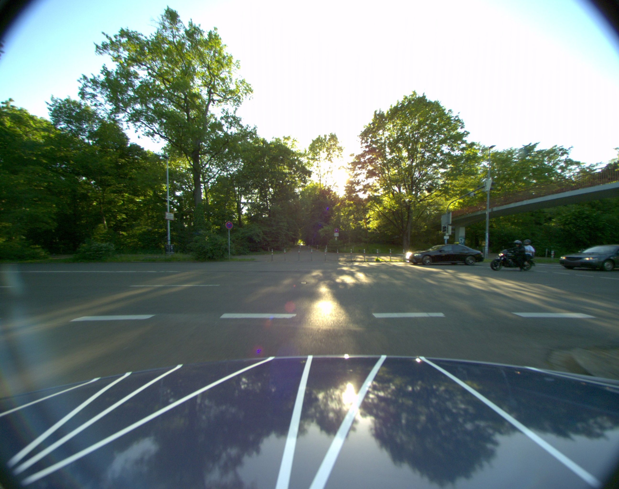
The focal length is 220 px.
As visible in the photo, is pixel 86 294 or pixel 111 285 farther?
pixel 111 285

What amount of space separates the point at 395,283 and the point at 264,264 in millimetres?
9743

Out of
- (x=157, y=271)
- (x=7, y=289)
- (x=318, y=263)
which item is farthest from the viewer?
(x=318, y=263)

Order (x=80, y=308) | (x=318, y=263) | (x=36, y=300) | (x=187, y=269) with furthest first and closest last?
(x=318, y=263)
(x=187, y=269)
(x=36, y=300)
(x=80, y=308)

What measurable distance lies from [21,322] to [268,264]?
1139 cm

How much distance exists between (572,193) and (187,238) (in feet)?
119

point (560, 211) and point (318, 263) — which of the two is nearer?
point (318, 263)

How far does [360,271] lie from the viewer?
11.0 m

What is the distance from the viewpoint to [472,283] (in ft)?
27.0

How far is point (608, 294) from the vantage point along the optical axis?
21.9 ft

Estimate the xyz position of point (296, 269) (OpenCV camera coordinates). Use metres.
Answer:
(-0.84, 1.30, 12.70)

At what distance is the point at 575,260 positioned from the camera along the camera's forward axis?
1176cm

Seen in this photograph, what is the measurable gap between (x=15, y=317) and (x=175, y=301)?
3088 mm

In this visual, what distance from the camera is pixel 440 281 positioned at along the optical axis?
337 inches

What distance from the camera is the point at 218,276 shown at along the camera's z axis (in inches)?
385

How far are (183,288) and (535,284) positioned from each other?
12618 millimetres

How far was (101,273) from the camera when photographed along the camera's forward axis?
10569 millimetres

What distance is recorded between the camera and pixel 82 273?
1036 centimetres

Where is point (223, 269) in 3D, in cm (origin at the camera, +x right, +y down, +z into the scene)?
(-491, 130, 1225)

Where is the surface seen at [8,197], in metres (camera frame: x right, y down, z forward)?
(-22.50, -3.70, 16.17)

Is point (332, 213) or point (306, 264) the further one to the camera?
point (332, 213)

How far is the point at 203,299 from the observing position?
245 inches

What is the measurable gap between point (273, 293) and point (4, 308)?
21.8 ft
